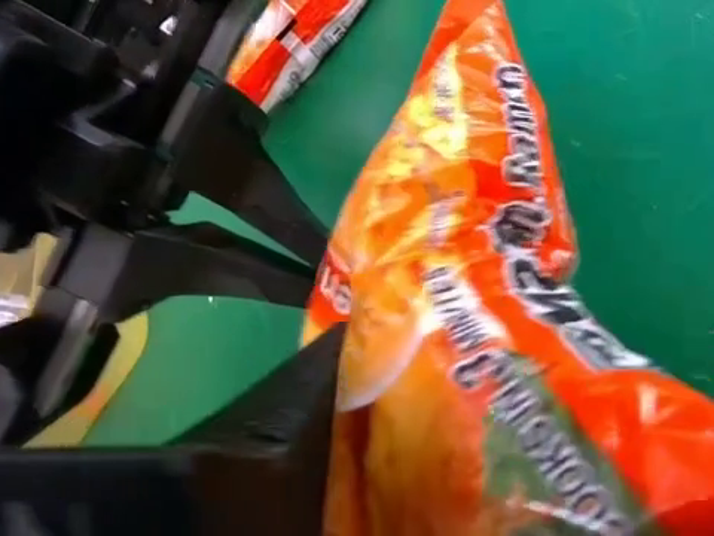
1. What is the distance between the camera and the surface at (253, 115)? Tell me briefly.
The distance from the camera to the surface at (253, 115) is 15.3 centimetres.
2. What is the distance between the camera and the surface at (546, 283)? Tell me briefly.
The distance from the camera to the surface at (546, 283) is 7.7 centimetres.
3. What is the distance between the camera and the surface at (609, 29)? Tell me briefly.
The distance from the camera to the surface at (609, 29) is 14.0 centimetres.
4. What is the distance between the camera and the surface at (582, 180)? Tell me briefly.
The distance from the camera to the surface at (582, 180) is 13.0 centimetres.
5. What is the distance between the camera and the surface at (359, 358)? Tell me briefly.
The distance from the camera to the surface at (359, 358) is 8.3 centimetres.
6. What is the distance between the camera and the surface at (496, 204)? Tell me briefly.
The distance from the camera to the surface at (496, 204) is 8.7 centimetres.
